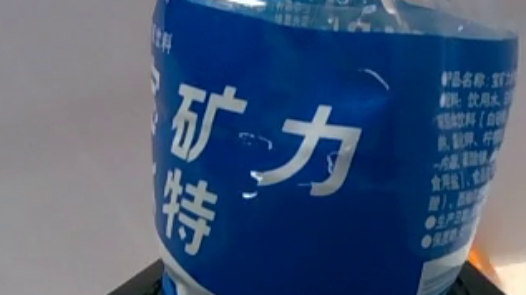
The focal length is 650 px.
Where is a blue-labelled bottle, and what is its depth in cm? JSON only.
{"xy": [334, 73], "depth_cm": 8.1}
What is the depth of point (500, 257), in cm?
80.1
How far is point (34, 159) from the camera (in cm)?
74.7
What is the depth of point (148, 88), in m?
0.681
